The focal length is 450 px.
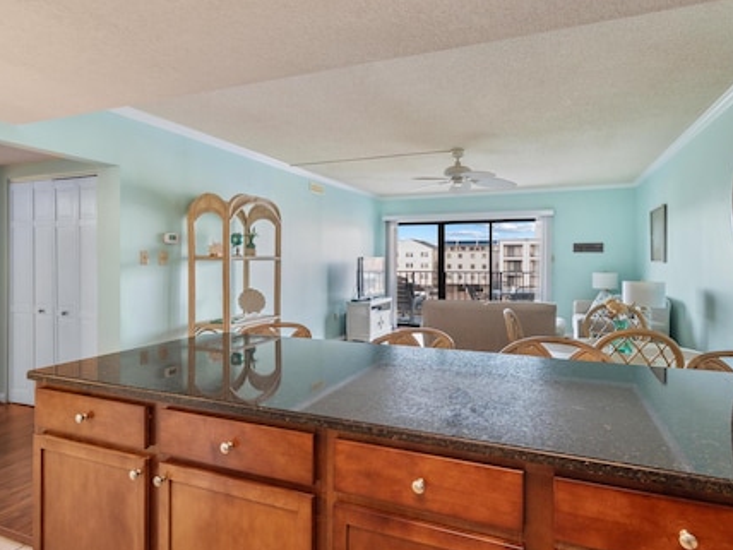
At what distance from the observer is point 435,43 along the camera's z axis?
167 cm

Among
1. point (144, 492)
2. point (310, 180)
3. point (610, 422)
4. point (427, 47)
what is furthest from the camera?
point (310, 180)

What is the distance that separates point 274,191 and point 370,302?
2321 millimetres

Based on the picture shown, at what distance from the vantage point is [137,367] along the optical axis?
1.62 metres

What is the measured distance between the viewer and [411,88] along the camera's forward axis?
2.88 m

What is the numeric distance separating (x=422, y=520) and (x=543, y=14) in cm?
156

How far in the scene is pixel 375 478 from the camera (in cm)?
108

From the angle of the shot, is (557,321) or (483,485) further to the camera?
(557,321)

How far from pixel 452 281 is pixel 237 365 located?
6.52 metres

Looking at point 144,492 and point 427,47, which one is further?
point 427,47

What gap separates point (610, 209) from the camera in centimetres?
645

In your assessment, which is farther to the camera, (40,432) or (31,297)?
(31,297)

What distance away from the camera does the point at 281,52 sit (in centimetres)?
178

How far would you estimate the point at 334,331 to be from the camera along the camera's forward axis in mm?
6692

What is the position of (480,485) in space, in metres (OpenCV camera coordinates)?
(0.25, 0.45, 0.96)

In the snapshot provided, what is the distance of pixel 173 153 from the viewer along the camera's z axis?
383 cm

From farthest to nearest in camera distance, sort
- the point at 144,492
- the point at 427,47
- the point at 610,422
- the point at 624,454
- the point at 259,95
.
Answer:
the point at 259,95 → the point at 427,47 → the point at 144,492 → the point at 610,422 → the point at 624,454

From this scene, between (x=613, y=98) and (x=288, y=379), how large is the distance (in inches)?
117

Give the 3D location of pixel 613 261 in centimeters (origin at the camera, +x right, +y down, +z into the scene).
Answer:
(372, -21, 648)

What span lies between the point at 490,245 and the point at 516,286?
81 cm

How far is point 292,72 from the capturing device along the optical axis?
1.97 metres

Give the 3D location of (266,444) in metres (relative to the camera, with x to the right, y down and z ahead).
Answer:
(-0.26, 0.44, 1.21)

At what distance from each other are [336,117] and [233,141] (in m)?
1.26
